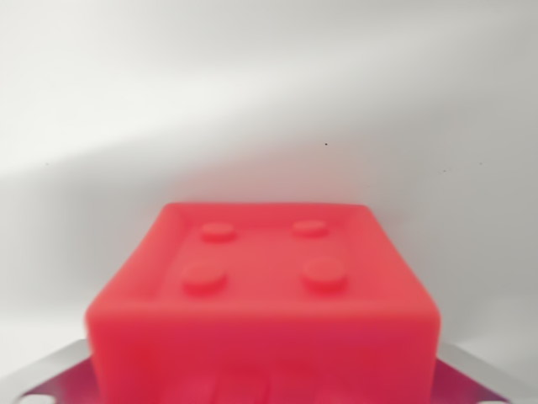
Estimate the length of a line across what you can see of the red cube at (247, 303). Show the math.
True size ≈ 5.6 cm
Edges: (92, 303), (433, 303)
Size in pixels = 433 - 92 = 341 px
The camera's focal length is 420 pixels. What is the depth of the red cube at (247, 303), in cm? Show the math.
Distance = focal length · true size / size in pixels = 420 · 5.6 / 341 = 6.9 cm
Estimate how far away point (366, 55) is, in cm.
10.2
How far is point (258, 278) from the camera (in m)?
0.078
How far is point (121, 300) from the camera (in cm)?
7.0
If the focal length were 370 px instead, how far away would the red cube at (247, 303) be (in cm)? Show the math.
Distance = focal length · true size / size in pixels = 370 · 5.6 / 341 = 6.1 cm
